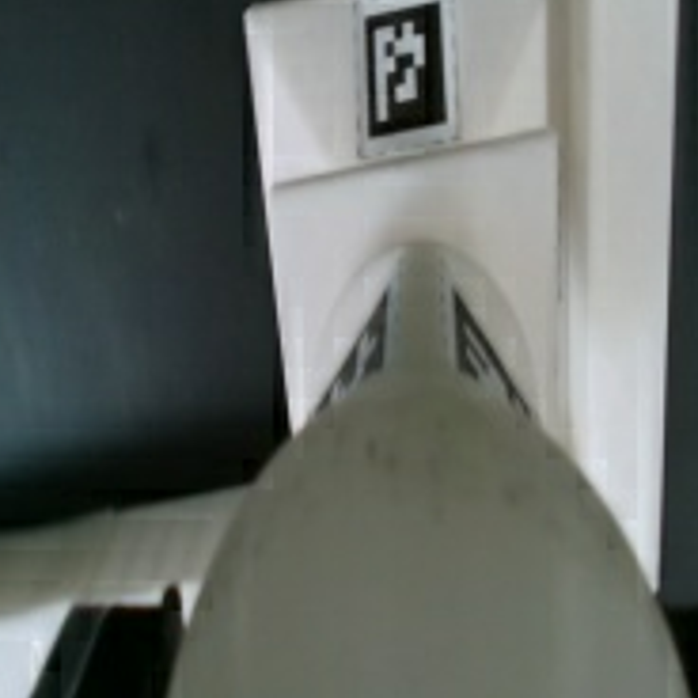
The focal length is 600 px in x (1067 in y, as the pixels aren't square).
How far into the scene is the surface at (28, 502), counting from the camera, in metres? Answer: 0.213
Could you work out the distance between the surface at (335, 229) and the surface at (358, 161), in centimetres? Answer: 4.1
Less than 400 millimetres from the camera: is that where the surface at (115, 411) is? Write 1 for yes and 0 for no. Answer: 1
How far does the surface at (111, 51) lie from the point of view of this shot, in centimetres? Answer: 17.8
